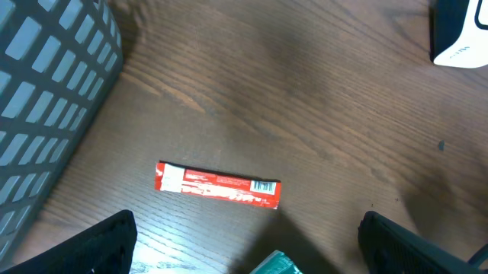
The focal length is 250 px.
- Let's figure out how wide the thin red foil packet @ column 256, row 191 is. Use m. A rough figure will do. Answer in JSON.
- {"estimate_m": 0.03}
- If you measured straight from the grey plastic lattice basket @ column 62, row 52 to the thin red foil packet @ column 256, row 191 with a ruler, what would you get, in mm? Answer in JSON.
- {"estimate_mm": 245}
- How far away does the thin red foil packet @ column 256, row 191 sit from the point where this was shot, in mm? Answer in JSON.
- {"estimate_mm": 319}
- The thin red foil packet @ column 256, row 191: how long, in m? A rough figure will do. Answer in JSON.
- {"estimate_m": 0.16}
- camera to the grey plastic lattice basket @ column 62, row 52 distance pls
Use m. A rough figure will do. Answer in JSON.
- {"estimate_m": 0.19}
